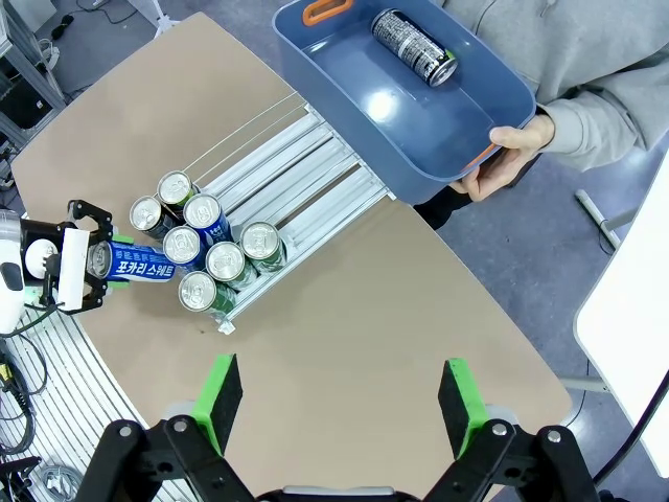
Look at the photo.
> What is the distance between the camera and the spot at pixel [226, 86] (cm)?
~68 centimetres
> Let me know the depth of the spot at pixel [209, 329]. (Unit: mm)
~590 millimetres
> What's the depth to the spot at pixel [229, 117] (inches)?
~26 inches
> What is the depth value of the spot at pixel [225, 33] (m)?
~0.72 metres
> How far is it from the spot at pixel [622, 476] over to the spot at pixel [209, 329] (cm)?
~220 centimetres
